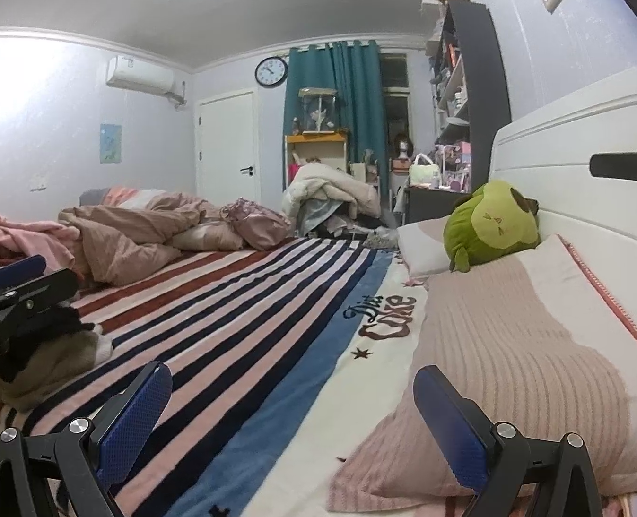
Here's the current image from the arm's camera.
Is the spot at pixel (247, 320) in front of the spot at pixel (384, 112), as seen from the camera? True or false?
True.

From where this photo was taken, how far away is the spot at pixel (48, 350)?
~0.30 m.

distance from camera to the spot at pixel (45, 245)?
~0.33 m.

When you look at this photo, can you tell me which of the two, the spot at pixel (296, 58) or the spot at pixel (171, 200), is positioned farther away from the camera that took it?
The spot at pixel (296, 58).

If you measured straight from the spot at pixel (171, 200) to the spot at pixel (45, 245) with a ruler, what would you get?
~0.98 m.

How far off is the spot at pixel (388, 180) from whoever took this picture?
~2.83 m.

